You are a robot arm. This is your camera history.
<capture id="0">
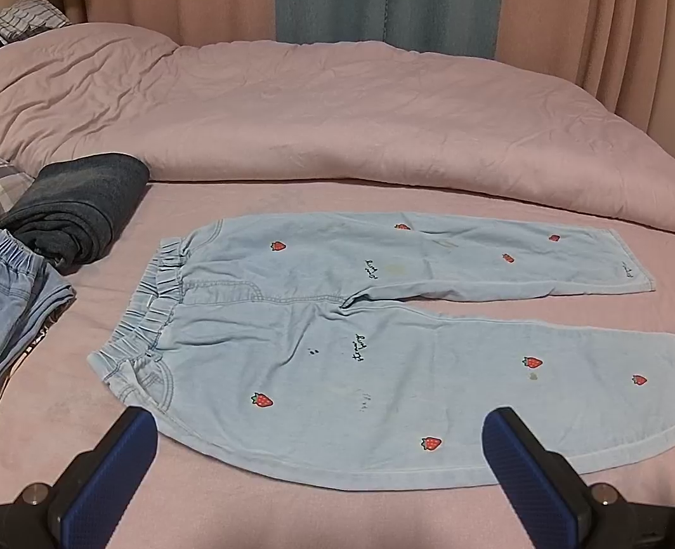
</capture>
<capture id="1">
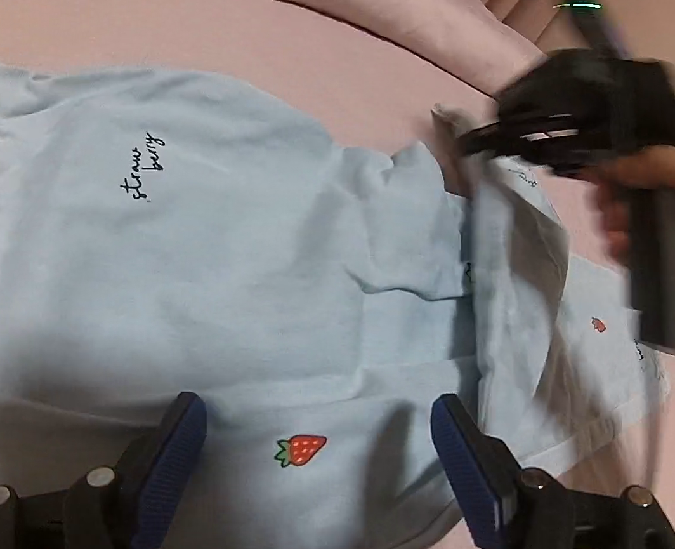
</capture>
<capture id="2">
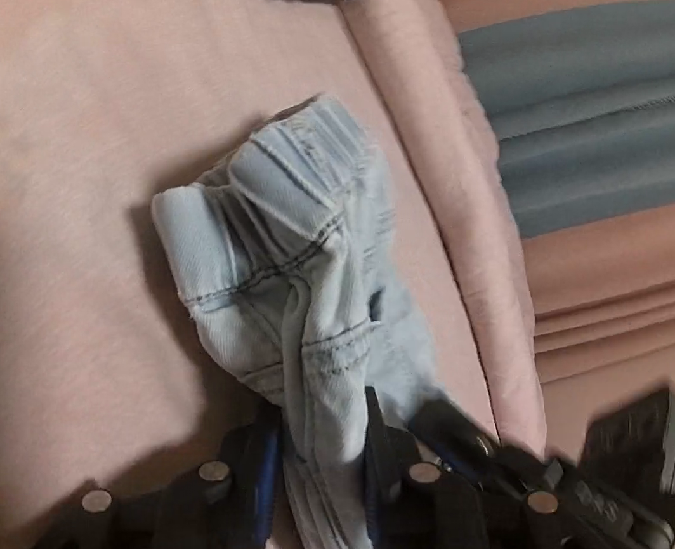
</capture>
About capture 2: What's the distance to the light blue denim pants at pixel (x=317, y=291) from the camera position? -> 9.7 cm.
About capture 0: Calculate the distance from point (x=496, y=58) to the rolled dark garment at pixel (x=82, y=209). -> 136.3 cm.
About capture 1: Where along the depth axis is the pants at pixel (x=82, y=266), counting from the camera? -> 10.5 cm.
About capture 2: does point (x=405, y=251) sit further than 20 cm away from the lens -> Yes.
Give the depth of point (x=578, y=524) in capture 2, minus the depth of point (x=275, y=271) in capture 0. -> -39.5 cm.
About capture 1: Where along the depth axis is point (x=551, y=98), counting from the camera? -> 14.8 cm.
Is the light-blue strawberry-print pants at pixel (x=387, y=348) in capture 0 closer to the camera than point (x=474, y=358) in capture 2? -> Yes.
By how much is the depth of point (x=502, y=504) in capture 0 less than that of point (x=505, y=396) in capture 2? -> 36.8 cm.
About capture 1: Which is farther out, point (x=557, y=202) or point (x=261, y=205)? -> Point (x=557, y=202).
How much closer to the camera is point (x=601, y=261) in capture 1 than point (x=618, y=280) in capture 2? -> 97.2 cm.
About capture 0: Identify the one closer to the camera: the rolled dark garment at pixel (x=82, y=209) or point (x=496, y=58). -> The rolled dark garment at pixel (x=82, y=209).
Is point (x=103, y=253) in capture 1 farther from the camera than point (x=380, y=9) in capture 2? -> No.
